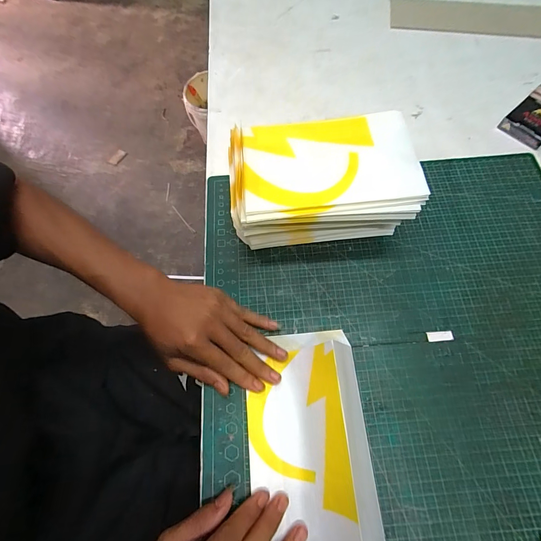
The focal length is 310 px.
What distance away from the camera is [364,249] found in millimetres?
388

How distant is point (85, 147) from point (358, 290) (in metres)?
1.62

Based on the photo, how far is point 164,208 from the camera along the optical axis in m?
1.30

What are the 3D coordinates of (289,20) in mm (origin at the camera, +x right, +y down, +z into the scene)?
(35, -456, 570)

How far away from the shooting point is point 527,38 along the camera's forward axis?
20.67 inches

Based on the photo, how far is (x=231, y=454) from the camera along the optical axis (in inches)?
11.94

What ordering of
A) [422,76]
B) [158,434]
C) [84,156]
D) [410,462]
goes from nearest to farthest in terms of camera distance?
[410,462] → [158,434] → [422,76] → [84,156]

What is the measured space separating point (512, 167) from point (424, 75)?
206 millimetres

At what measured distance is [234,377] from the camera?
12.37 inches

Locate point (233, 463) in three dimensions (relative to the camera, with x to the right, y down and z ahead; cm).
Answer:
(-3.6, 18.5, 30.0)

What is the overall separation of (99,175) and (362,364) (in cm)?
148.6

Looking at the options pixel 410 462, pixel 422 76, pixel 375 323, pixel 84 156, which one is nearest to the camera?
pixel 410 462

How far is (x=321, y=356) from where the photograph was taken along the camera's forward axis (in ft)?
0.98

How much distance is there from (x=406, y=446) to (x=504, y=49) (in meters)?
0.64

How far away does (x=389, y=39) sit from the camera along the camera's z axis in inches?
21.28

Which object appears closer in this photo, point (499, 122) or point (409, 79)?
point (499, 122)

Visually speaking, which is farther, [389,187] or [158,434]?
[158,434]

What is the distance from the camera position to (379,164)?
1.049 ft

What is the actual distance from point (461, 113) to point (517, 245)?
0.22m

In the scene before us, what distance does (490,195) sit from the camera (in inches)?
16.23

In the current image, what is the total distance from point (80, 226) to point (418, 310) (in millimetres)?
395

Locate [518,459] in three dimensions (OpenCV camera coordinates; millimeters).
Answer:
(235, 179, 296)
